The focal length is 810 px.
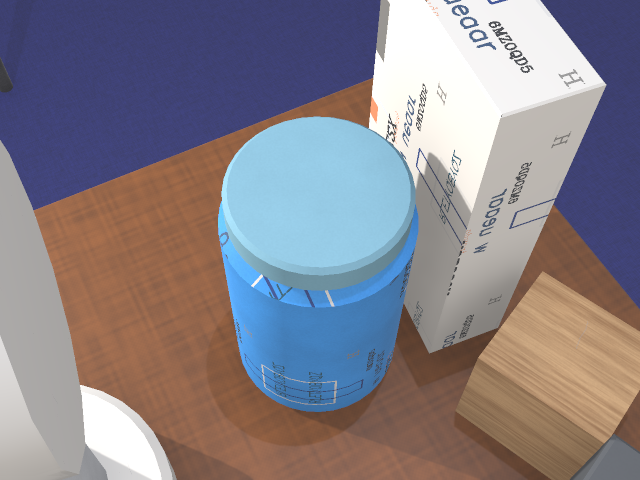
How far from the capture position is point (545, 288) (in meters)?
0.35

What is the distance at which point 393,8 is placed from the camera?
0.31m

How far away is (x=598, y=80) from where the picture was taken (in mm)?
260

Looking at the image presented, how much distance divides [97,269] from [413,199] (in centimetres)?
20.5

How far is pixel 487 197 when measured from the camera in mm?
292

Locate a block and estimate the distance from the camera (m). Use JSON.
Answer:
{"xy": [554, 379], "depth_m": 0.330}

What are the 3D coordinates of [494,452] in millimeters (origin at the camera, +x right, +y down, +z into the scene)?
(81, 99, 377)

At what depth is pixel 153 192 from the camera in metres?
0.45

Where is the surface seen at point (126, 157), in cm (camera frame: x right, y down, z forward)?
(-36.9, -15.7, 154.3)

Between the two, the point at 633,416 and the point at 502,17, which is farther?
the point at 633,416

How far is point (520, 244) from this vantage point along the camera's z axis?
337 millimetres

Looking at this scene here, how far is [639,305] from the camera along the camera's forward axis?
4.546 feet

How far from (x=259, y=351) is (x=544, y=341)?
0.12 m

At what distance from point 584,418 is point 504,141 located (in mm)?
126

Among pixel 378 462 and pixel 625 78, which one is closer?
pixel 378 462

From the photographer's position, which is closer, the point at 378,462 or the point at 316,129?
the point at 316,129

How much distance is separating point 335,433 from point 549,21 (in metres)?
0.21

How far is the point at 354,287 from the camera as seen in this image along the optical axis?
0.953 feet

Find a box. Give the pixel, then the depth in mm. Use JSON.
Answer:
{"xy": [477, 145], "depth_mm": 274}
